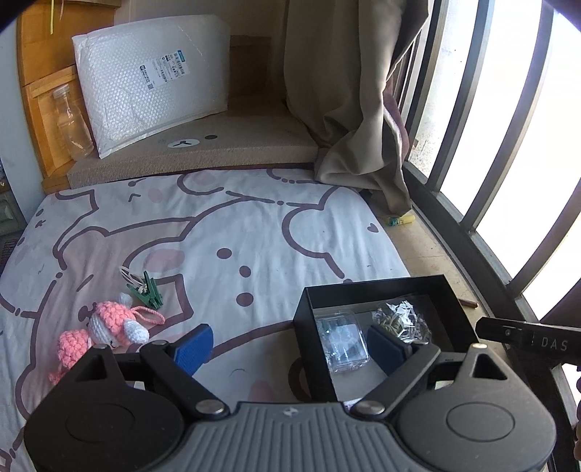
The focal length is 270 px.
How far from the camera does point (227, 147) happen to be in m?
0.487

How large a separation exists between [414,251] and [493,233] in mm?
179

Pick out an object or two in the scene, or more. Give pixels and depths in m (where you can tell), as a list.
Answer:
- curtain (356, 109)
- open black box (315, 349): 0.238 m
- clear plastic case (341, 341)
- glass bottle (73, 123)
- green clothespin (151, 291): 0.284 m
- pink crochet toy (109, 327): 0.226 m

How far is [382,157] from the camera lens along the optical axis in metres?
0.484

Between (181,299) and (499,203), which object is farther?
(499,203)

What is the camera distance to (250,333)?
0.298 m

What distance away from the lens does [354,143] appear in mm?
479

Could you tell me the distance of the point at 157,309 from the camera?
0.979 ft

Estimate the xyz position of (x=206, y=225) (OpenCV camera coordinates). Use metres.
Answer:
(-0.129, -0.061, 0.406)

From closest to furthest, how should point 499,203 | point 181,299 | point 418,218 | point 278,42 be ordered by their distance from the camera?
point 181,299, point 499,203, point 418,218, point 278,42

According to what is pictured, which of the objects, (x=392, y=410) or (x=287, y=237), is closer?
(x=392, y=410)

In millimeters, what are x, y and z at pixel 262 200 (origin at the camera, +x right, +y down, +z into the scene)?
(-46, -113, 465)

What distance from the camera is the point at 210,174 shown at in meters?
0.503

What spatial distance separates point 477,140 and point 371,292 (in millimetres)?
363

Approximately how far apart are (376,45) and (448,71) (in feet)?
0.581

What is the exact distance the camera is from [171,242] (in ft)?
1.224

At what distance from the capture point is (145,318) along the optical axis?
27.9cm

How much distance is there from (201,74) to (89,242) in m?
0.504
